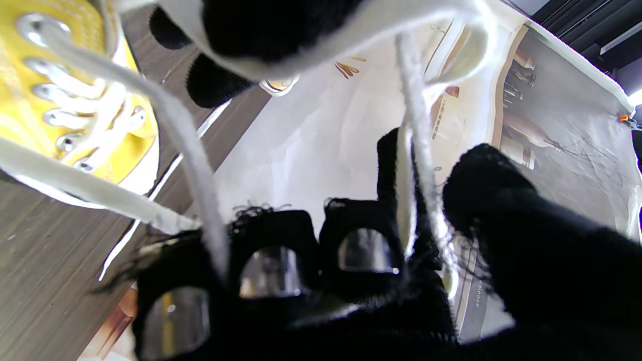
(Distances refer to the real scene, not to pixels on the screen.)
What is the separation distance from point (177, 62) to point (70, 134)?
131 millimetres

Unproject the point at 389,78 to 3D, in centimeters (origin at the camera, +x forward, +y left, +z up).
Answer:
(63.4, -16.5, 24.7)

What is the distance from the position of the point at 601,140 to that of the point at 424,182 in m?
0.98

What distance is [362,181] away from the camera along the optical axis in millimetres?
552

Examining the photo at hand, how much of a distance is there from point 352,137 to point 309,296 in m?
0.53

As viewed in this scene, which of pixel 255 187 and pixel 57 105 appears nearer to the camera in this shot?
pixel 57 105

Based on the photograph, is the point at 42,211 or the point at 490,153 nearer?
the point at 490,153

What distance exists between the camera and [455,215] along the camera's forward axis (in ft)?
0.24

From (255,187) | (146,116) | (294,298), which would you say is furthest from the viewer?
(255,187)

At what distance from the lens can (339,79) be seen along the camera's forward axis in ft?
1.98

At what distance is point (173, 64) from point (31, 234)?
16.3 cm

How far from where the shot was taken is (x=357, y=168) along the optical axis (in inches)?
22.02

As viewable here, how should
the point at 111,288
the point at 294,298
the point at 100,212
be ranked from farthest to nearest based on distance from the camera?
the point at 111,288 > the point at 100,212 > the point at 294,298

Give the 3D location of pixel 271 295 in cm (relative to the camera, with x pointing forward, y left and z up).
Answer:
(6.1, 1.1, -2.5)

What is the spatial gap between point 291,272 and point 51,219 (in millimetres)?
240

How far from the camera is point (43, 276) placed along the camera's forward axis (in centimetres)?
22.7

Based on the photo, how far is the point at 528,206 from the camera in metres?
0.06

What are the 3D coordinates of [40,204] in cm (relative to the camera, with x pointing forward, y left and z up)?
(18.7, 19.3, -1.4)

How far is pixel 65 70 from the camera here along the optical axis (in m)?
0.10

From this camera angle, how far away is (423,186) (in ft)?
0.29

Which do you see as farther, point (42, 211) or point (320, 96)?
point (320, 96)

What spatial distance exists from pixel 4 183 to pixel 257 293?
194 mm

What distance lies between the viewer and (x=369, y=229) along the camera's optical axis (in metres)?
0.07
